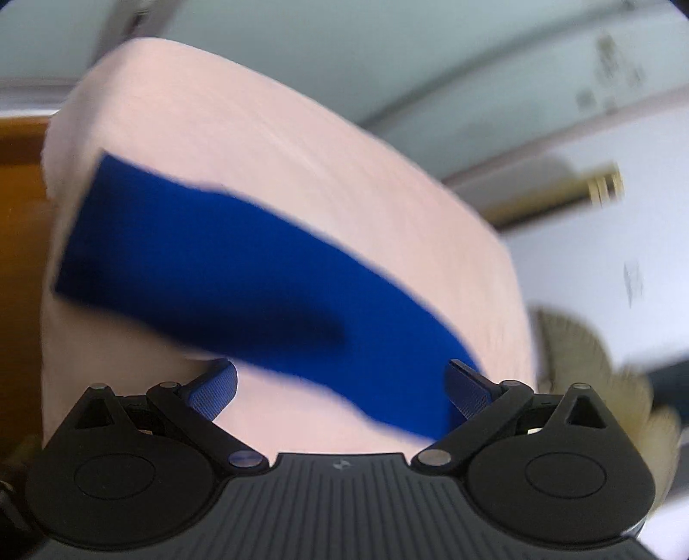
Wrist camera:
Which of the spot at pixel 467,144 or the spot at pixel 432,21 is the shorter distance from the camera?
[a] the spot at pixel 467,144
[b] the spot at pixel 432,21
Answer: b
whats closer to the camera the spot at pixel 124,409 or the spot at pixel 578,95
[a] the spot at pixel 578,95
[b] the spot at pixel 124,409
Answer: b
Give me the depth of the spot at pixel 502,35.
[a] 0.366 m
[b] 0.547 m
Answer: b
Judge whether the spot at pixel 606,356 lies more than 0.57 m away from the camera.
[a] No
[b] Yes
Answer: b
